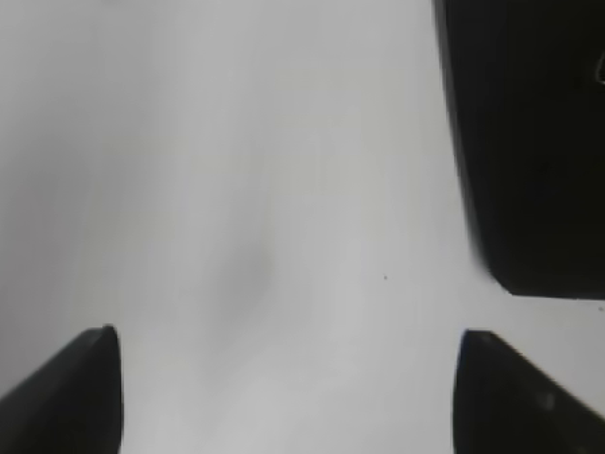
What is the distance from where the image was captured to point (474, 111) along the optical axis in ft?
0.849

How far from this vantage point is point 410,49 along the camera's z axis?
27.1 cm

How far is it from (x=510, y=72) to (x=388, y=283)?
0.304ft

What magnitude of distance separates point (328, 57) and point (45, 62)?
0.112m

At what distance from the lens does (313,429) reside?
0.264 metres

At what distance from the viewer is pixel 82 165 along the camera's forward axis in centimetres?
25.5

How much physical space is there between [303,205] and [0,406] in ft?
0.601

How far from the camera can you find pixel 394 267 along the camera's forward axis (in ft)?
0.883

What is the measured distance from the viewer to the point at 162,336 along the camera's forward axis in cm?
25.8

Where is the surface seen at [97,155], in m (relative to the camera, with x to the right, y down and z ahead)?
(-0.080, -0.028, 0.256)

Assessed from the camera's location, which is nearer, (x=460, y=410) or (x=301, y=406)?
(x=460, y=410)

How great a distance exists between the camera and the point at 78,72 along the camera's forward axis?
0.255 meters

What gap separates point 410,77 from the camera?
0.271 meters

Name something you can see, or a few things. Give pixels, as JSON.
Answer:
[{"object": "bag", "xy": [578, 99]}]

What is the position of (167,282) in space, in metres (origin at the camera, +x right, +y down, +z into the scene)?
(-0.053, 0.022, 0.258)

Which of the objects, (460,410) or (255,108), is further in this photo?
(255,108)

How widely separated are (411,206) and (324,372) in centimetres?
7.5

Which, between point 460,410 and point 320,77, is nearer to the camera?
point 460,410
